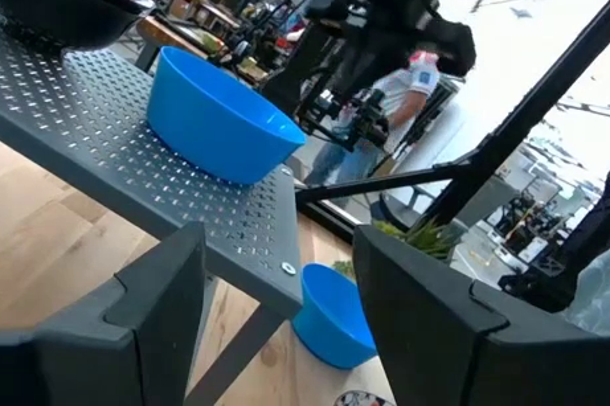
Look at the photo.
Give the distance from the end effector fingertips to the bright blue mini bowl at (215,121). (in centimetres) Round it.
17 centimeters

